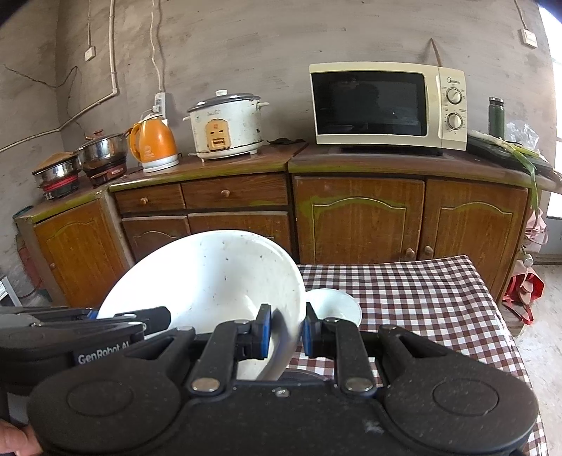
Say whether point (396, 52) sits closer to the lens than point (395, 418) does.
Answer:
No
If I drew a straight line from point (396, 52) to point (120, 204), how long would it be?
Answer:
1346 millimetres
How far from the camera would you say point (189, 334) is?
Answer:
85 millimetres
need distance point (395, 418) to point (189, 334)
Answer:
72 millimetres
Report the depth value at point (247, 297).
Answer:
182 millimetres
between point (280, 294) and point (120, 204) which is further from camera
Answer:
Point (120, 204)
Compute the depth of point (172, 180) in camera coordinates.
Answer:
825 millimetres
